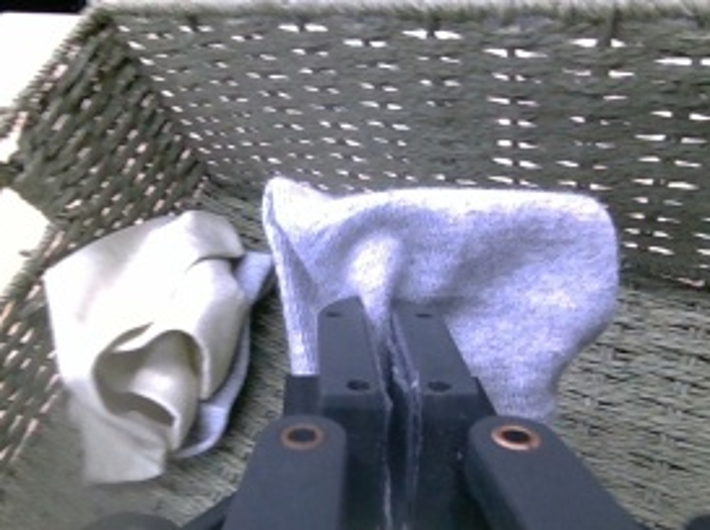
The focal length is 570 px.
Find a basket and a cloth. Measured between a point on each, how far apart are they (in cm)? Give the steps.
Basket: at (687, 110), depth ~ 16.4 cm
Cloth: at (146, 294), depth ~ 23.8 cm
Gap in the image plane ~ 18.9 cm
Depth gap = 23.8 - 16.4 = 7.4 cm
Total distance = sqrt(gap in the image plane**2 + depth gap**2) = sqrt(18.9**2 + 7.4**2) = 20.3 cm
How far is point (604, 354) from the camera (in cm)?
21.8
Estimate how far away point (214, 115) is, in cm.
28.4
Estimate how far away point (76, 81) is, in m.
0.25
